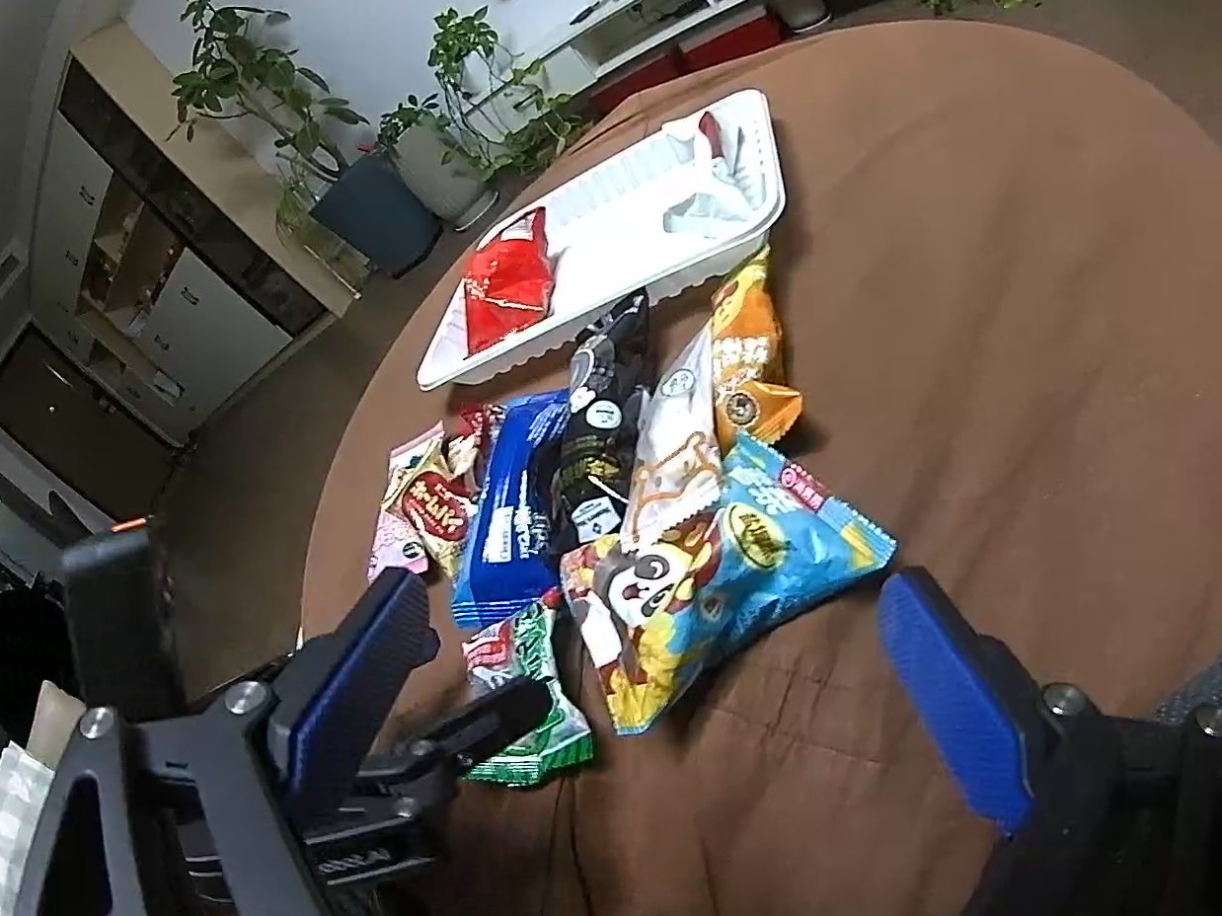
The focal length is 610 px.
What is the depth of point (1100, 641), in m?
0.12
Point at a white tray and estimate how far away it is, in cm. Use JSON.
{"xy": [607, 235], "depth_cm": 42.7}
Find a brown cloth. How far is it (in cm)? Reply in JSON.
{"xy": [1030, 288], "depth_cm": 19.8}
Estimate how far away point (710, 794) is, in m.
0.16
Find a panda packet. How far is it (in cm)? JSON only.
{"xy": [661, 614], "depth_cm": 16.9}
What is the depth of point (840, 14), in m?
1.61
